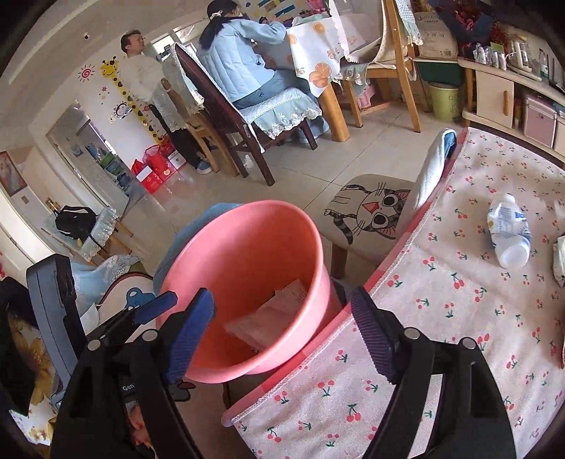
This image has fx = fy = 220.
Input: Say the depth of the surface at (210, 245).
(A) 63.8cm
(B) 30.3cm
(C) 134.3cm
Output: (B)
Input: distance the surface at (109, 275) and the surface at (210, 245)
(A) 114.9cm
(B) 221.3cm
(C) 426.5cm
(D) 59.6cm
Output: (D)
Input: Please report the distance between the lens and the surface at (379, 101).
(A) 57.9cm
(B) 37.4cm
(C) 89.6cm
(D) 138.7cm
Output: (D)
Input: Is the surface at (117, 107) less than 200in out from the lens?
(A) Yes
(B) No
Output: (A)
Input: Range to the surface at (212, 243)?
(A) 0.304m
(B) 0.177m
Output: (A)
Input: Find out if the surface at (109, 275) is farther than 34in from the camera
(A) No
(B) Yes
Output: (A)
